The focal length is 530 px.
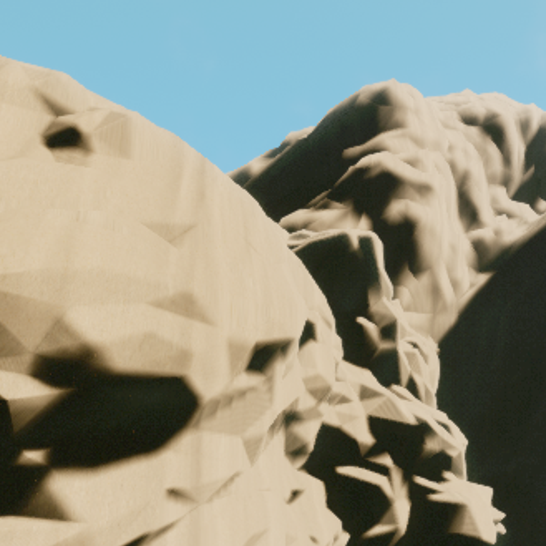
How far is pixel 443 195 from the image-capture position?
25.6 meters

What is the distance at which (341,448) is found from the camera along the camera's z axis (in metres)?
13.2

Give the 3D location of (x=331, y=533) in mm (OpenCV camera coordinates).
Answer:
(1316, 5820, 10979)

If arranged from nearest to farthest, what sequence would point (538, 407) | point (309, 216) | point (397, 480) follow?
point (397, 480) → point (309, 216) → point (538, 407)

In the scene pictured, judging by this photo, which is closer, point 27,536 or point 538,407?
point 27,536

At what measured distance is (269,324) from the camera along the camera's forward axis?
7.86 meters

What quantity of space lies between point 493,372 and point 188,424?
24399 millimetres

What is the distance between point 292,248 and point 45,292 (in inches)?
449

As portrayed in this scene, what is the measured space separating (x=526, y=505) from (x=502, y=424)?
481 centimetres

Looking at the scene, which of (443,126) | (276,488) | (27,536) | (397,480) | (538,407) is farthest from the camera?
(443,126)

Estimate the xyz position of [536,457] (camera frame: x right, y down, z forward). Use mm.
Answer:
(14576, 10173, 27653)

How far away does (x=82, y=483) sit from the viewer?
5404mm

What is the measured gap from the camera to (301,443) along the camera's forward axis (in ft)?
39.6

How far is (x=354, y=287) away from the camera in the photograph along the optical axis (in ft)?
54.7

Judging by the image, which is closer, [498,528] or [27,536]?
[27,536]

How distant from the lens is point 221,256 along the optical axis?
26.2 ft

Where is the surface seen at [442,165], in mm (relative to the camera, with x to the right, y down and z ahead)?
(8418, -5044, 27562)

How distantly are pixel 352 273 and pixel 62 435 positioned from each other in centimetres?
1188

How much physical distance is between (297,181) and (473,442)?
641 inches

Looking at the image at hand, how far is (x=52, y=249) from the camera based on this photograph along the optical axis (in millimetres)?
5794

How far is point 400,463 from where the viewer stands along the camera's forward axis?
13.6 m

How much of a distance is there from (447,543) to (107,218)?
11570mm

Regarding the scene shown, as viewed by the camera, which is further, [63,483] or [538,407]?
[538,407]
